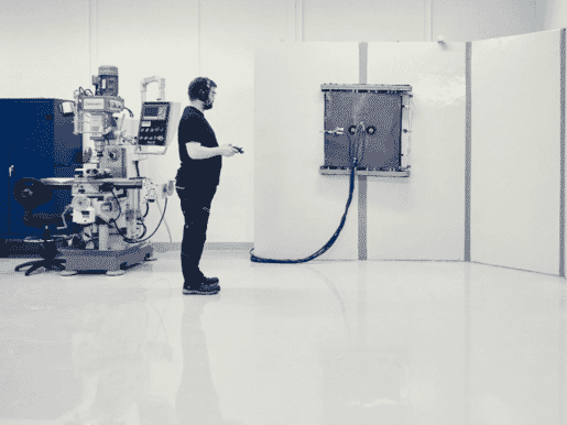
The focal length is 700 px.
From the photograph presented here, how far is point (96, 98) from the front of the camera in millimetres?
5998

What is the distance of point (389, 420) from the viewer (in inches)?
104

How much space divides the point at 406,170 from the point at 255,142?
1.48 metres

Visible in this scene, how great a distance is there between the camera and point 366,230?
270 inches

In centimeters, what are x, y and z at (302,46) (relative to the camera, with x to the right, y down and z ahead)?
(18, -160, 677)

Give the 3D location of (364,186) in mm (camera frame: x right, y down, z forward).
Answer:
(796, -253, 6830)

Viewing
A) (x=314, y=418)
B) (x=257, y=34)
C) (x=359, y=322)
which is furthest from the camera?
(x=257, y=34)

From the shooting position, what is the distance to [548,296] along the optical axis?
5052mm

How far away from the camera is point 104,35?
7.74 meters

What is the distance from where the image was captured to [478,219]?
6667mm

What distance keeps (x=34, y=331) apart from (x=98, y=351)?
0.65 meters

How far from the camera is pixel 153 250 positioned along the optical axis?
24.6ft

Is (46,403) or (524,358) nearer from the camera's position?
(46,403)

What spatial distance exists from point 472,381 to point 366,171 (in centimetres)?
383

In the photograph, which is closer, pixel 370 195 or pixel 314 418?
pixel 314 418

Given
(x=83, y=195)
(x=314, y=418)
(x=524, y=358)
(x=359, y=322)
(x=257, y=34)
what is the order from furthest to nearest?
(x=257, y=34), (x=83, y=195), (x=359, y=322), (x=524, y=358), (x=314, y=418)

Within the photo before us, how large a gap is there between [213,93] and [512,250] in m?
3.13

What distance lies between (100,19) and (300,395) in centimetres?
599

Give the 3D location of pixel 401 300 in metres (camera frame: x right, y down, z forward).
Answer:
(0.83, 0.62, 4.93)

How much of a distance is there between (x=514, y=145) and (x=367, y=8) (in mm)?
2447

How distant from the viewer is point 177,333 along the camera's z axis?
398 cm

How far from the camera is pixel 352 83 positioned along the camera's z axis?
267 inches

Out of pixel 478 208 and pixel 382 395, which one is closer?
pixel 382 395
